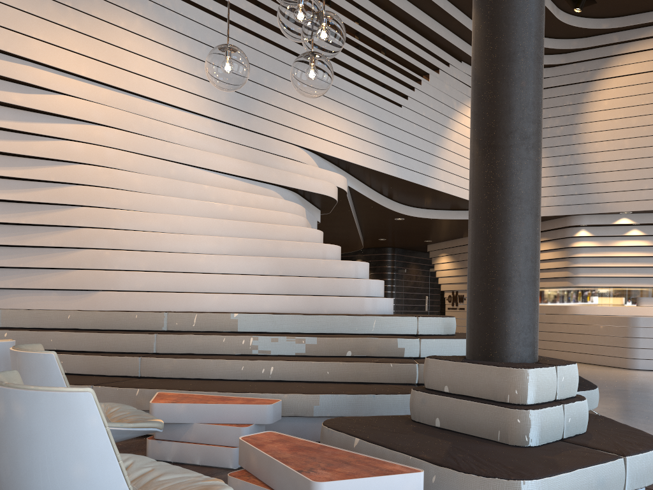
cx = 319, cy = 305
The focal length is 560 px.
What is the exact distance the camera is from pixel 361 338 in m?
4.73

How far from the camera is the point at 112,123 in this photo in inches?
195

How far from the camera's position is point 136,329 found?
484cm

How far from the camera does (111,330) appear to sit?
16.1 ft

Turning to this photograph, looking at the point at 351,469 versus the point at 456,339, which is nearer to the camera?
the point at 351,469

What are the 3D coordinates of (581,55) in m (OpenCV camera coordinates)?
(4.61, -4.41, 9.92)

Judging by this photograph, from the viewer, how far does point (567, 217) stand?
10.3 m

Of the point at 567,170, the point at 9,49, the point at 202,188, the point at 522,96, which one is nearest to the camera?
the point at 522,96

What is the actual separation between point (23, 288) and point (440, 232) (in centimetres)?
950

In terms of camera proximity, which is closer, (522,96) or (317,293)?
(522,96)

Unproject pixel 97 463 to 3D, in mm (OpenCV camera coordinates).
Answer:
(-583, 413, 1472)

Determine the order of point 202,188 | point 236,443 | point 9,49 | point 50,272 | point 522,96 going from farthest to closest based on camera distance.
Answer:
point 202,188, point 50,272, point 9,49, point 236,443, point 522,96

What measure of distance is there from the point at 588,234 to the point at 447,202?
2661mm

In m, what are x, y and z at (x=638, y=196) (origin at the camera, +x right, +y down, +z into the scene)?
(5.40, -1.86, 9.55)

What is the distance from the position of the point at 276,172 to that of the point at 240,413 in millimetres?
3576

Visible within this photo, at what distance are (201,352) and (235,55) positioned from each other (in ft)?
9.81

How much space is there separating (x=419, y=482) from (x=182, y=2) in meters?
5.21

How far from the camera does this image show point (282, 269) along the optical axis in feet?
17.5

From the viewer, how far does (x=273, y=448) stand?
2.42 metres

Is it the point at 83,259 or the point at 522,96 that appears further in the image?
the point at 83,259

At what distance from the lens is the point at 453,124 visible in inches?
370

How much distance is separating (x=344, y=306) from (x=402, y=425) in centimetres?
237

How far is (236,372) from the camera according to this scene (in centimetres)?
445
